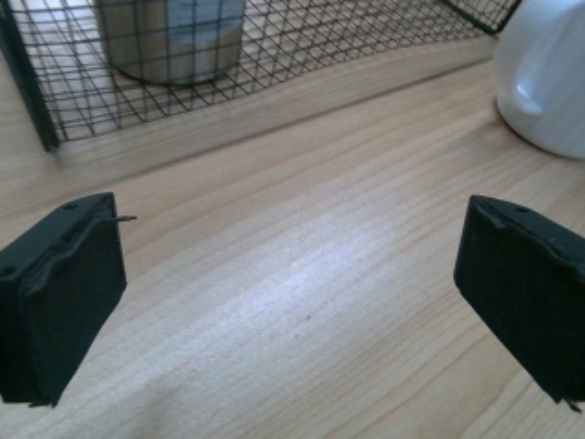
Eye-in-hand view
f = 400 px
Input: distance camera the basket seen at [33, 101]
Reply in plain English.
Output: The basket seen at [33, 101] is at a depth of 15.6 centimeters.
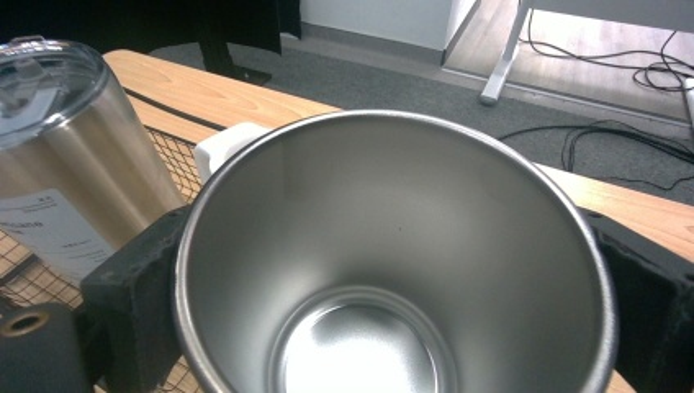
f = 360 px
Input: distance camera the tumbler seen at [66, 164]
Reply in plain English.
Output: The tumbler seen at [66, 164] is at a depth of 16.1 centimeters.
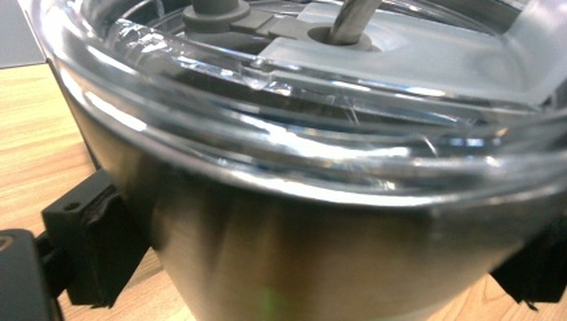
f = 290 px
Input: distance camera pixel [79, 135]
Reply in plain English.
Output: Pixel [79, 135] is at a depth of 28.3 centimeters.
